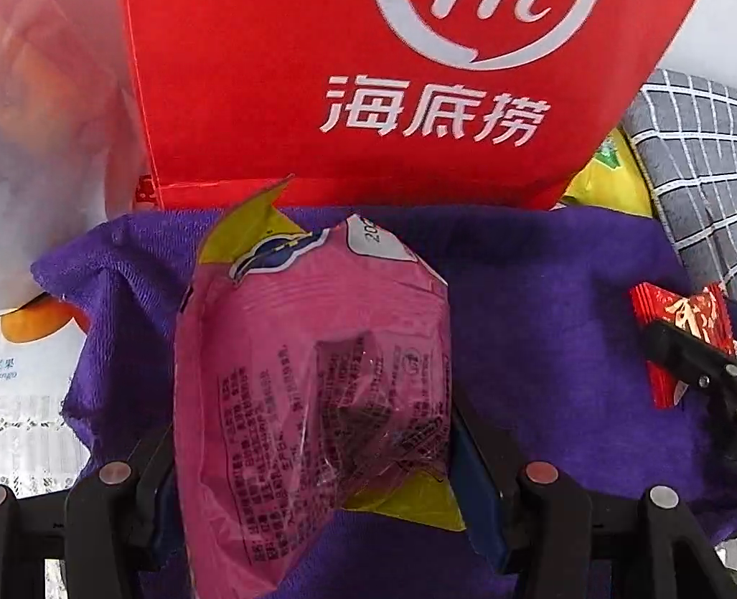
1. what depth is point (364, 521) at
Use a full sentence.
The distance between the camera and point (364, 521) comes out to 6.3 inches.
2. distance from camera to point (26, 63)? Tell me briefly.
Measured from the camera, point (26, 63) is 3.9 inches away.
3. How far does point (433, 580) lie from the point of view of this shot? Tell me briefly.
The camera is separated from point (433, 580) by 6.1 inches.
